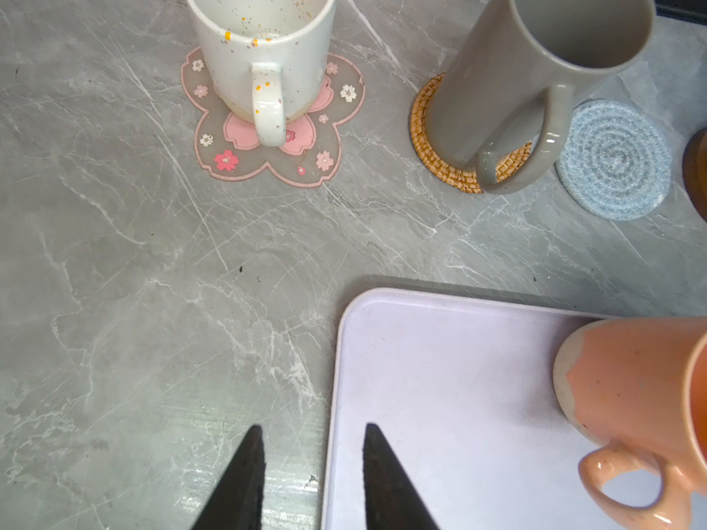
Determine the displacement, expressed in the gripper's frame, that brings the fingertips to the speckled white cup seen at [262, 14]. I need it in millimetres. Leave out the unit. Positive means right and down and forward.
(-37, -131, +252)
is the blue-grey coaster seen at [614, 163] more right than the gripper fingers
yes
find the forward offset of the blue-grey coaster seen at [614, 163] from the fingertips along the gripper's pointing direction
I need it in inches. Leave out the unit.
9
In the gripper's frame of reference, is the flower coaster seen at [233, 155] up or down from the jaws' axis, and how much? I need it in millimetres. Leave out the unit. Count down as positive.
-37
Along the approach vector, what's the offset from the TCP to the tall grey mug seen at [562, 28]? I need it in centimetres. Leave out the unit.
19
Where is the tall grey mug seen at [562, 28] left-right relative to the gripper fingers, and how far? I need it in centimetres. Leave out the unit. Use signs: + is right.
+16
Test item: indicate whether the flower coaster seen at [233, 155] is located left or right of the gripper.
left
